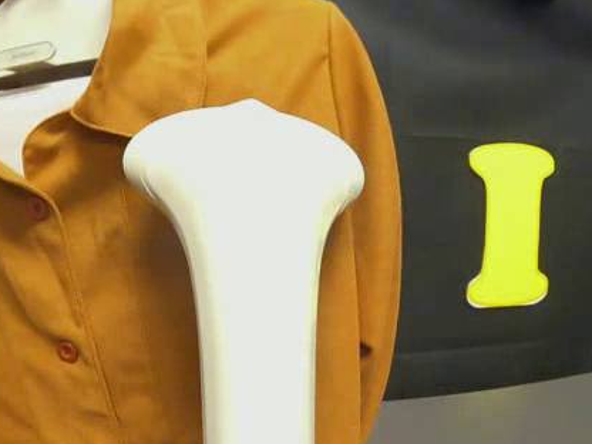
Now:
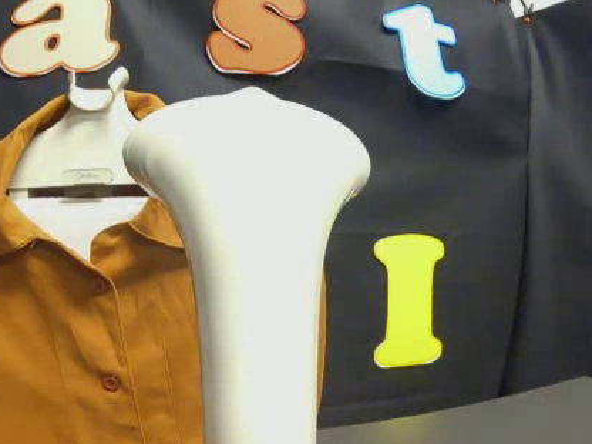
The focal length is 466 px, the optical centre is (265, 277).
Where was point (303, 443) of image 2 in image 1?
moved
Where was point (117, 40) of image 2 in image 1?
out of view
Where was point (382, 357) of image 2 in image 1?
[476, 295]
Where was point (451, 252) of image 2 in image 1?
[562, 168]
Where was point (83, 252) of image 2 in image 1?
[12, 162]
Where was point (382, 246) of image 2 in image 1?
[479, 156]
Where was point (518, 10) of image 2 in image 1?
out of view
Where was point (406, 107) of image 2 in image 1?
out of view
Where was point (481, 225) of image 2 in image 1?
out of view
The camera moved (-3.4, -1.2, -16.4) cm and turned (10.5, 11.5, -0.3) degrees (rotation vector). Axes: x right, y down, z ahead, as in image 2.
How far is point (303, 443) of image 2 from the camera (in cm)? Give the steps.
In image 1: it moved, so can't triangulate
Estimated depth ~ 11.5 cm
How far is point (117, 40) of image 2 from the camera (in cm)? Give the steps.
In image 1: out of view, so can't triangulate
Estimated depth ~ 72.0 cm
